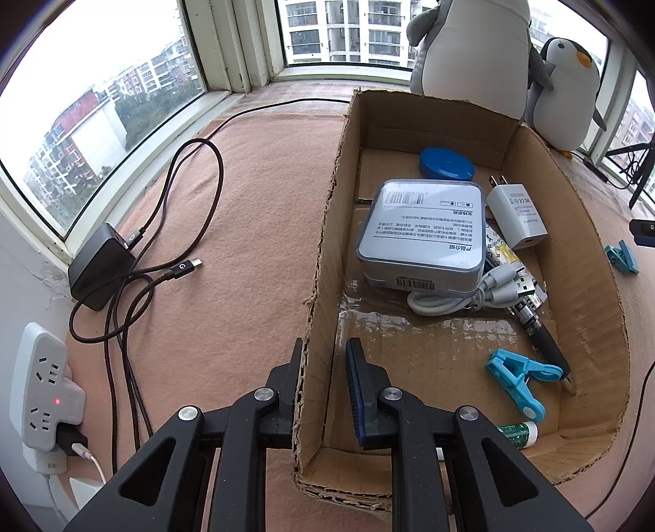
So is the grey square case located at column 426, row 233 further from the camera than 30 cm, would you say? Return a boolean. False
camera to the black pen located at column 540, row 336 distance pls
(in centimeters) Around 11.1 cm.
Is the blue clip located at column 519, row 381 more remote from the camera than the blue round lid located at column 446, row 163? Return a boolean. False
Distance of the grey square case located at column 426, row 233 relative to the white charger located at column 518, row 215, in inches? I'd say 3.6 in.
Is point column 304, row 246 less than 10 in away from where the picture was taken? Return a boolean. True
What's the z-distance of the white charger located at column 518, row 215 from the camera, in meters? Approximately 0.142 m.
